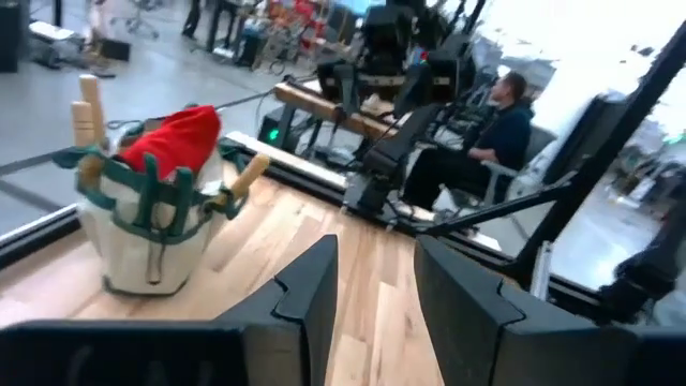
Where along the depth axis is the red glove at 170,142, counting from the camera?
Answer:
0.4 m
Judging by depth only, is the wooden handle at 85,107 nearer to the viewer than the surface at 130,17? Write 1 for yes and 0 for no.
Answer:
1
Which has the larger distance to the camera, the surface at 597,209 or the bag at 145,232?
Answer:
the surface at 597,209
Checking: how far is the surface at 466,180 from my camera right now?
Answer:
2.5 m
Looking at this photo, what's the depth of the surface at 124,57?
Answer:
4.1 m
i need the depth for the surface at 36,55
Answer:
3.2 m
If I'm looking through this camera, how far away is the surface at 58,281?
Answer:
0.4 m
